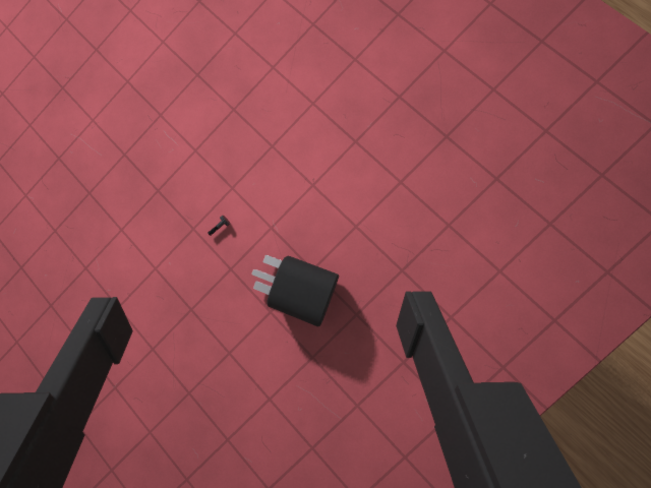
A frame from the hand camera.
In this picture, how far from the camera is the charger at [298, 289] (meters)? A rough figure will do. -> Approx. 0.24 m
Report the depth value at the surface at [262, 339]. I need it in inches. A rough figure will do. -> Approx. 11 in
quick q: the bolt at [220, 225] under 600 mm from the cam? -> Yep
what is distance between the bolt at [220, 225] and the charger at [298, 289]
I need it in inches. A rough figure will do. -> Approx. 4 in
